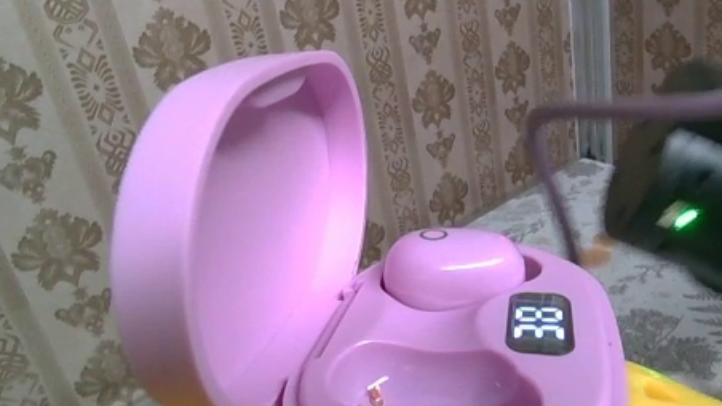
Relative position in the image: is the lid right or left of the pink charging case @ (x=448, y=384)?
Left
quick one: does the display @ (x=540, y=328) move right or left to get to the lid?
Left
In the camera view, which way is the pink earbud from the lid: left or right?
Right
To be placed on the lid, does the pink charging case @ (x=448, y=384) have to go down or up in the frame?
Up
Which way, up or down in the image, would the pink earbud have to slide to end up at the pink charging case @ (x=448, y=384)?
Down
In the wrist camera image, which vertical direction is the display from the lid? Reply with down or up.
Down
